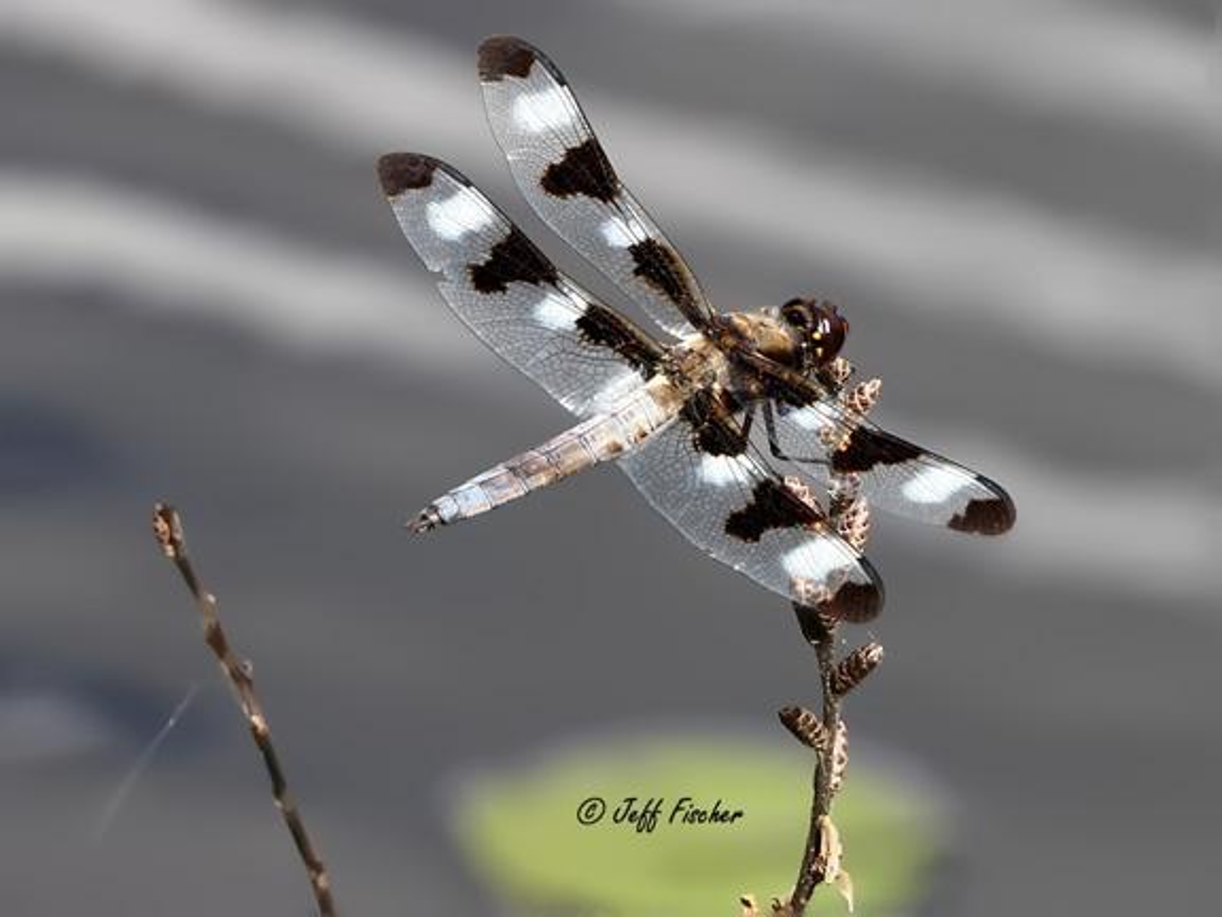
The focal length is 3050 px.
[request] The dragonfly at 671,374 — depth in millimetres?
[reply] approximately 271 mm
